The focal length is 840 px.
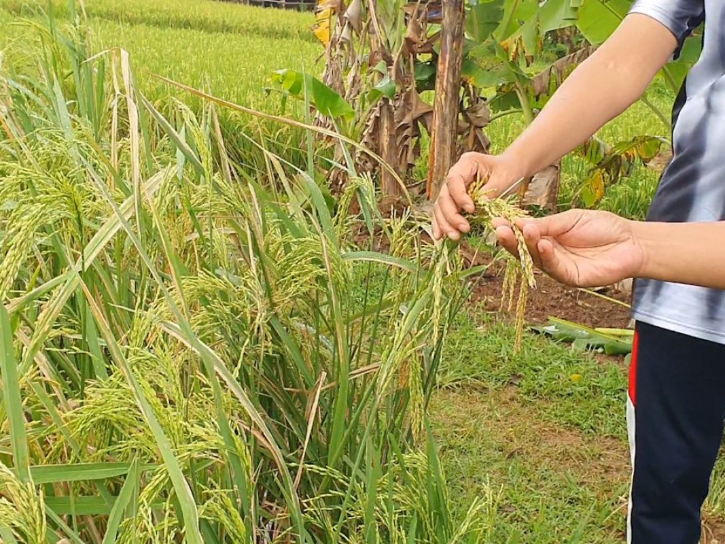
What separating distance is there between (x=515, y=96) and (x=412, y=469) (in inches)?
103

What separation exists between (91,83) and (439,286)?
83cm

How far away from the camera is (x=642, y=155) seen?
3093 mm

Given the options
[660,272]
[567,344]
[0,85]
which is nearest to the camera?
[660,272]

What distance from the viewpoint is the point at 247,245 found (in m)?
1.16

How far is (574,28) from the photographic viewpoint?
506cm

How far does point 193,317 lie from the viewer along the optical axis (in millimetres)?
927

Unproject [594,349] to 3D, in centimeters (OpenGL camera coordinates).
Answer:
(68, -23, -244)

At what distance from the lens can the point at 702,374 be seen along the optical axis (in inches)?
45.0

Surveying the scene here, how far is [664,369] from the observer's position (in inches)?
45.4

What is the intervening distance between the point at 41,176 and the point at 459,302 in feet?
1.94

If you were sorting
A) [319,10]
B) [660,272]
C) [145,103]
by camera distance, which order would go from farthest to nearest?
[319,10]
[145,103]
[660,272]

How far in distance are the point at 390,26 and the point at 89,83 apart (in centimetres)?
188

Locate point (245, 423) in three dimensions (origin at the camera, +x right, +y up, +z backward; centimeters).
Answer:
(-14, -18, -100)

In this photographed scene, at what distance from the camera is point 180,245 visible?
1061mm

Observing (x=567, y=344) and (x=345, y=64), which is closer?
(x=567, y=344)

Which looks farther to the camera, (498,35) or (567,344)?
(498,35)

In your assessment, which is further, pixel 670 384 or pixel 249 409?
pixel 670 384

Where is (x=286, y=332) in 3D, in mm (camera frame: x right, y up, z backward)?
(-100, -80, -1094)

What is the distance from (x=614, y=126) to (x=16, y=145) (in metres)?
4.82

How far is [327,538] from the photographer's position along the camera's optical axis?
0.99 metres

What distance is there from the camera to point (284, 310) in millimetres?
1128

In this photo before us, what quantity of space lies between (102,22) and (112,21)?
896 millimetres
